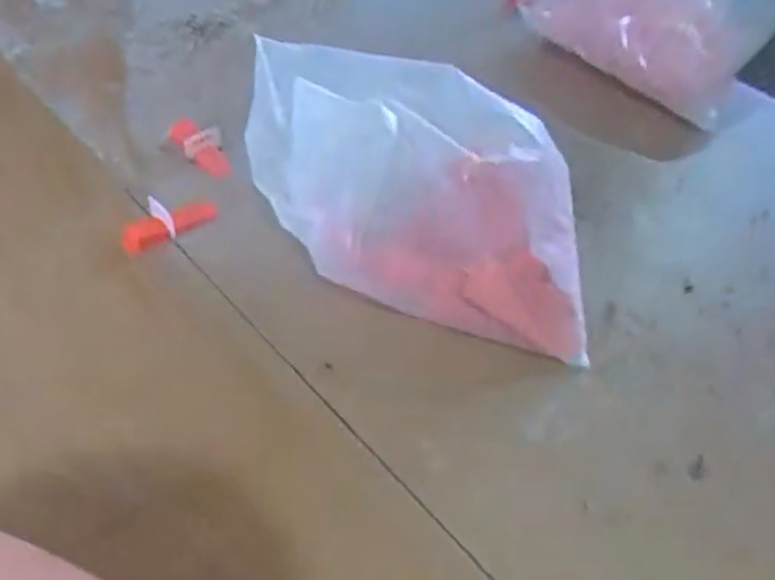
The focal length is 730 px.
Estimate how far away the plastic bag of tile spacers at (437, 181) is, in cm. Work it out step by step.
Edges: (254, 37), (587, 365)
True size ~ 35.6 cm
Size in the image = sqrt((587 - 254)**2 + (365 - 37)**2) = 467 px
Depth = focal length * true size / size in the image = 730 * 35.6 / 467 = 55.6 cm
